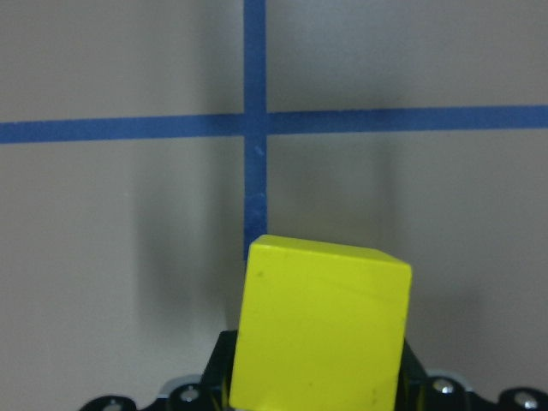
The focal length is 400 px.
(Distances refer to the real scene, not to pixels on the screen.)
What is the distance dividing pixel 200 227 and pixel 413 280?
3.72 inches

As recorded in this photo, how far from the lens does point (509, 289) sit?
0.552 feet

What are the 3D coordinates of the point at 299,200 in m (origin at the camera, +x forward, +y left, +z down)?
(0.172, -0.008, -0.002)

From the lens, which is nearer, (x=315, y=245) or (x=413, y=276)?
(x=315, y=245)

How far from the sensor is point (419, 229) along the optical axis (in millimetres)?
169

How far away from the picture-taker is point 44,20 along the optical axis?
0.17 m

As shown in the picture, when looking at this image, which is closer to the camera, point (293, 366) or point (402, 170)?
point (293, 366)

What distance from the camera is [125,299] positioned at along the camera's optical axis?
0.18 meters

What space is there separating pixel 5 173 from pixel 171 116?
0.08 metres

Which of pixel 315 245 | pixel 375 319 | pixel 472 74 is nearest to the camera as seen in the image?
pixel 375 319

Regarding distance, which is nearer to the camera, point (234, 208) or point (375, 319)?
point (375, 319)

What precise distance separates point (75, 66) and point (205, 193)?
0.262ft

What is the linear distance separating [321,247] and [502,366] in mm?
101

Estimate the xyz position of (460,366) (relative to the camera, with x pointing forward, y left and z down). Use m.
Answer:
(0.171, -0.077, 0.069)

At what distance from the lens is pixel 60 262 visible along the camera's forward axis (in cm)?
18.0

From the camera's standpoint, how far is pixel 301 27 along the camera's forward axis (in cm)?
16.9

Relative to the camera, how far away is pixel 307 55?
169mm

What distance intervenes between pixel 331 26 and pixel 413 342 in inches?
5.47

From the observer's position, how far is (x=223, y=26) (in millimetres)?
170

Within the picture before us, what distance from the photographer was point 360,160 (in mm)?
170

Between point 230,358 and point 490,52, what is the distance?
0.16m

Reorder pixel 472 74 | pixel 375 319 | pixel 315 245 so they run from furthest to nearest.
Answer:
pixel 472 74 → pixel 315 245 → pixel 375 319

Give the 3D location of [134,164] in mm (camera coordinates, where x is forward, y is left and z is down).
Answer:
(175, 64, -17)
